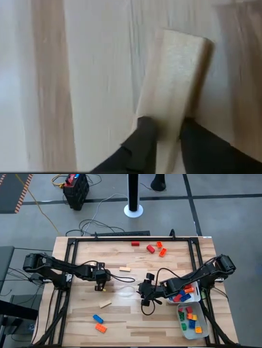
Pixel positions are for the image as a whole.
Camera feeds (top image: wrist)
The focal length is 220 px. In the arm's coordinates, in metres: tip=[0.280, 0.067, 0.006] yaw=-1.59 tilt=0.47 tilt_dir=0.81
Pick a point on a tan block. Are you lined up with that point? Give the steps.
Tan block: at (173, 96)
Spot straight below the gripper: (167, 129)
Gap right in the picture ~ 0.006 m
Gap up in the picture ~ 0.017 m
Picture right, in the arm's axes = (cos(yaw), sin(yaw)) = (cos(-1.59), sin(-1.59)) = (-0.019, -1.000)
Picture up, in the arm's axes = (-sin(yaw), cos(yaw)) = (1.000, -0.019)
Move = gap right * picture right + gap up * picture up = 0.006 * (-0.019, -1.000) + 0.017 * (1.000, -0.019) = (0.017, -0.006) m
Target = tip + move = (0.280, 0.067) + (0.017, -0.006) = (0.297, 0.061) m
Length of the move = sqrt(0.017**2 + (-0.006)**2) = 0.018 m
Lined up (within 0.02 m)? 0.018 < 0.02, so yes
